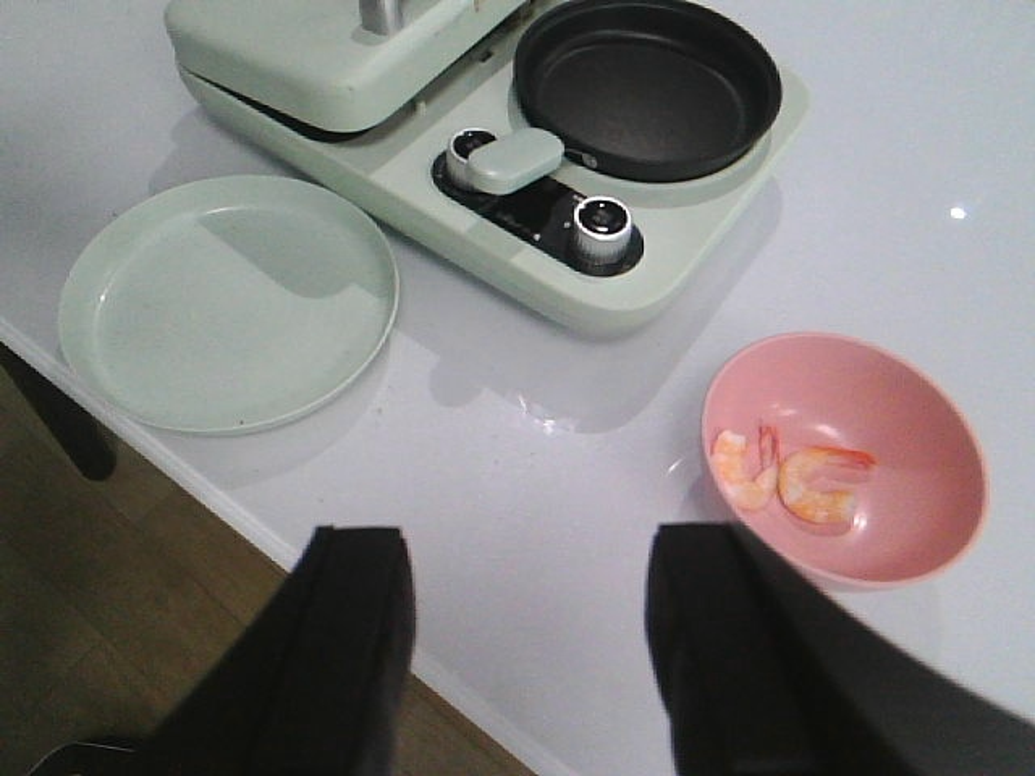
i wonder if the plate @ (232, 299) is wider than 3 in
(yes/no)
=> yes
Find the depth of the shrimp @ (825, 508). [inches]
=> It's roughly 16.0 in from the lens.
